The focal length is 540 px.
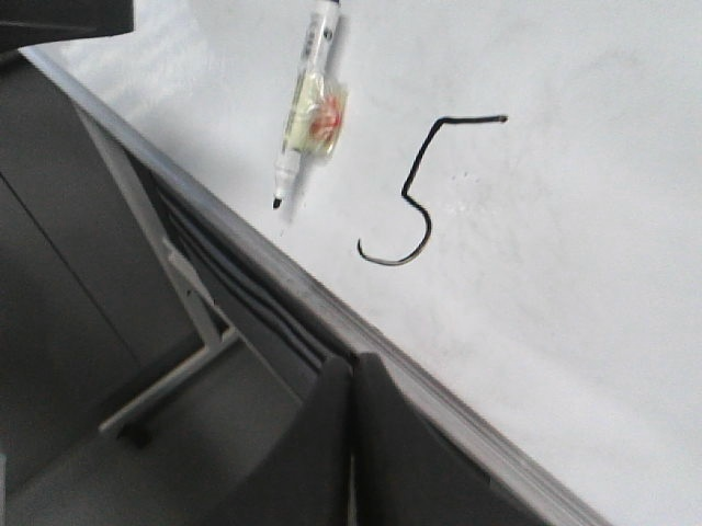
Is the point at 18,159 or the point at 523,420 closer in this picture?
the point at 523,420

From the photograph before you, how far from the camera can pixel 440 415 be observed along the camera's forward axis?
277 mm

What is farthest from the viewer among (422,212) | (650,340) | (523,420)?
(422,212)

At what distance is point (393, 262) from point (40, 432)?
3.901 ft

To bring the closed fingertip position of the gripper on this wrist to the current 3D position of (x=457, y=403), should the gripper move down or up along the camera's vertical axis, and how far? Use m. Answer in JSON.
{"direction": "down", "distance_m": 0.046}

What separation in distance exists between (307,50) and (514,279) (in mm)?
182

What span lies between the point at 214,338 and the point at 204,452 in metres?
0.261

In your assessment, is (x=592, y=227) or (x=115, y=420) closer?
(x=592, y=227)

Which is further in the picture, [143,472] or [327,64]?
[143,472]

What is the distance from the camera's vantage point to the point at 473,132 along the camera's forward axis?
0.915 feet

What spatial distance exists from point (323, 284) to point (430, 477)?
273 mm

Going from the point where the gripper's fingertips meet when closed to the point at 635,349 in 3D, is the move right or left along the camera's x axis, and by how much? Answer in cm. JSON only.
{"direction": "right", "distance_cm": 11.7}

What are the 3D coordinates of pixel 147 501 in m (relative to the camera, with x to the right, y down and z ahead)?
(-0.452, 0.544, 1.180)

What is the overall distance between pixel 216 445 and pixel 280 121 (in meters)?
1.059

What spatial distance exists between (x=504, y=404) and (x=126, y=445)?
1230mm

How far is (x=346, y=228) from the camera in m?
0.332

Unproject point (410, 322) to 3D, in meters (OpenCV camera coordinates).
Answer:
(0.031, 0.040, 0.298)

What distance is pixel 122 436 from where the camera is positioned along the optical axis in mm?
1275

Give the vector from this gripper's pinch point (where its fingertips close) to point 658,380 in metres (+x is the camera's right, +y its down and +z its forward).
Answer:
(0.123, 0.021, 0.104)

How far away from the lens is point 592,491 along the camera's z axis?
235 millimetres

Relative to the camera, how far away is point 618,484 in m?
0.229

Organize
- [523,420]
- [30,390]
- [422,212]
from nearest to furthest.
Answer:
[523,420] → [422,212] → [30,390]

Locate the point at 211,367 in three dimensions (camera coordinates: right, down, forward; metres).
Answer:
(-0.369, 0.298, 1.380)

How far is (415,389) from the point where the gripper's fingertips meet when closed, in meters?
0.179

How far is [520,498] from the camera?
0.247 metres

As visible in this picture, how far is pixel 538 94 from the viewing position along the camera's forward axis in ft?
0.845

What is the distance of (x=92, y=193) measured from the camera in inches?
37.85
